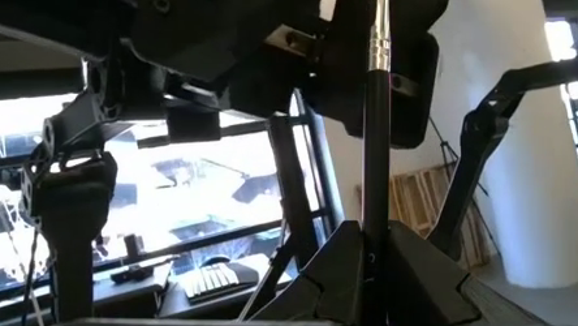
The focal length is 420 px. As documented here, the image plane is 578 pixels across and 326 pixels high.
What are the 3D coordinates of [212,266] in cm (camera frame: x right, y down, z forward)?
(-25.7, 35.5, 147.0)

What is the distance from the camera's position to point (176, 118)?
283 millimetres

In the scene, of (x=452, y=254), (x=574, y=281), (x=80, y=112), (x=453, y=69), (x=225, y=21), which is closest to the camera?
(x=225, y=21)

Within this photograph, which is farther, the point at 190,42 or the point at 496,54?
the point at 496,54

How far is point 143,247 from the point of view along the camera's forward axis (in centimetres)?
337.8

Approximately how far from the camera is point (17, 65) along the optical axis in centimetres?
306.4

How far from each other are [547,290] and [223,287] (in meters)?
2.829

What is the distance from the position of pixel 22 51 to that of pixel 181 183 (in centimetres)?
140.1

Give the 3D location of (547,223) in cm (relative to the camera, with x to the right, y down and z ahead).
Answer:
(194.5, 45.6, 298.2)

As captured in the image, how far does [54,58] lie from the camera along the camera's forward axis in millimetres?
3141

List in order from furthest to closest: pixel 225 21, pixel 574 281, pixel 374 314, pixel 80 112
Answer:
pixel 574 281
pixel 80 112
pixel 225 21
pixel 374 314

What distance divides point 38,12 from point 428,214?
3993 millimetres

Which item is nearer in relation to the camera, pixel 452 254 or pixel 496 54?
pixel 452 254

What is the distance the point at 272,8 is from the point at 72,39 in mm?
80

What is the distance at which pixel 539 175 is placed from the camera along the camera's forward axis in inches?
118.32

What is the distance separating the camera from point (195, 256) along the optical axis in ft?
11.294

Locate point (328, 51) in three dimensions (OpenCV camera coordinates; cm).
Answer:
(1.8, -4.8, 18.2)

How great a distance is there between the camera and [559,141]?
9.854 ft

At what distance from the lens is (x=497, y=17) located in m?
3.039

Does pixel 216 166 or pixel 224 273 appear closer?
pixel 224 273

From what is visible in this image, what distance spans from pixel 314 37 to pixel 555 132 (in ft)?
11.380

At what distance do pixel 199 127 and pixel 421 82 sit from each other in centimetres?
15.1

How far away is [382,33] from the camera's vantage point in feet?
0.358
